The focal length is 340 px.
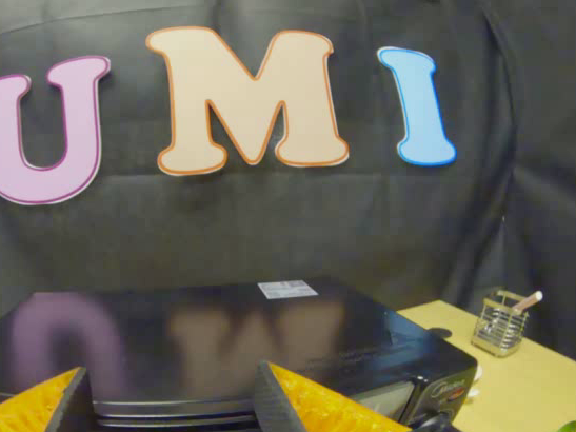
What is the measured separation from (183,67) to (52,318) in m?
0.527

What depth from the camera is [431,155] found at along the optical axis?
739 millimetres

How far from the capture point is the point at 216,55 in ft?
1.858

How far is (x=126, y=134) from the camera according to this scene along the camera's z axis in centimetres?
53.8

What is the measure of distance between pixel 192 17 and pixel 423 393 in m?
0.720

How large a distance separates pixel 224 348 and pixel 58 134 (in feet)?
1.797

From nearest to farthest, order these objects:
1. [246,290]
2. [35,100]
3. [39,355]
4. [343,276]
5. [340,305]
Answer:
[39,355] → [340,305] → [246,290] → [35,100] → [343,276]

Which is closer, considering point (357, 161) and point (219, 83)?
point (219, 83)

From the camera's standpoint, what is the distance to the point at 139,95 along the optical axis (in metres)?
0.538

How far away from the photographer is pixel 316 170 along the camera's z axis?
25.59 inches

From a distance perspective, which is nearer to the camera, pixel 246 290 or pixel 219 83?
pixel 246 290

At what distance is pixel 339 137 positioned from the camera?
0.659m

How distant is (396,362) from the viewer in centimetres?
17.9

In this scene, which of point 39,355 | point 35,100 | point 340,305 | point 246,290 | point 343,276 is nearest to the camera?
point 39,355

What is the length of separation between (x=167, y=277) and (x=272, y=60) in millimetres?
509

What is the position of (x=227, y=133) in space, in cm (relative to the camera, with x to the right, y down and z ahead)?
(-9.9, -16.8, 58.8)

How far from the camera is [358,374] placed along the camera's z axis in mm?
168

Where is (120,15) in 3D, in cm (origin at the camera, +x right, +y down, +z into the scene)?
(-28.1, -46.6, 51.2)

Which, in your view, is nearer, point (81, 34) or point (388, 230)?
point (81, 34)

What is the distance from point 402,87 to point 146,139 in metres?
0.565

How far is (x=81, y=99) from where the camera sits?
0.506 metres

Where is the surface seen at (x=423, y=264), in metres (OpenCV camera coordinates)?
(0.326, 0.120, 0.762)

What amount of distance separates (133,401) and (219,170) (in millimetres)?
504
